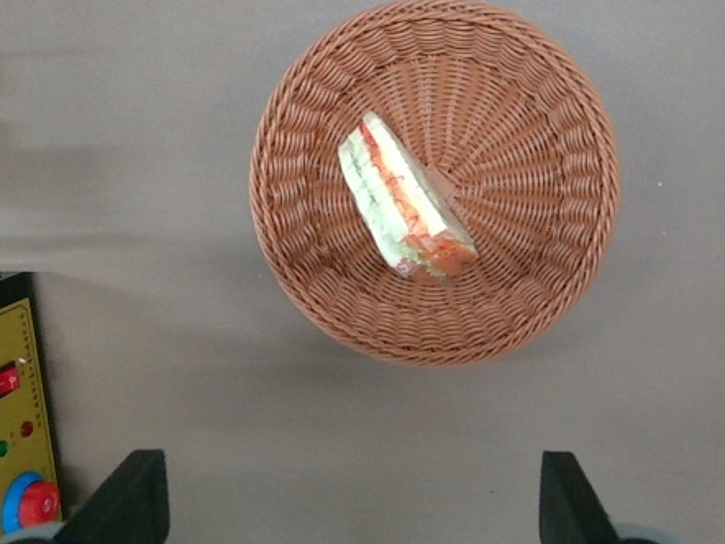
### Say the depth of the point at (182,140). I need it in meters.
0.572 m

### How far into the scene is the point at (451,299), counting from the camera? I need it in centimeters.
56.4 cm

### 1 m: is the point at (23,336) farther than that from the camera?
nope

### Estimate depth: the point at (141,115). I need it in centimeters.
57.1 cm

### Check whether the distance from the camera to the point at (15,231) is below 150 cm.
yep

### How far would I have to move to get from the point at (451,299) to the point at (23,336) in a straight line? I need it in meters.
0.388 m

